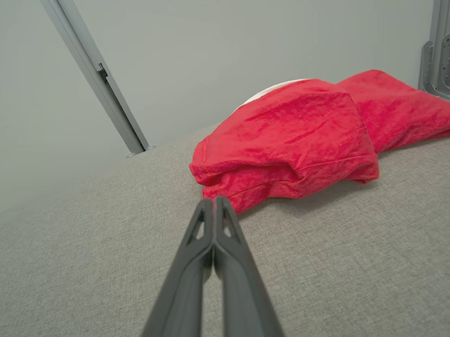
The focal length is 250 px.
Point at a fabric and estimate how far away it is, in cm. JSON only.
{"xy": [301, 141], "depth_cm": 22.2}
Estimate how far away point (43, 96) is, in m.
0.689
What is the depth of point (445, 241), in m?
0.171
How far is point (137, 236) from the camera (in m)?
0.263
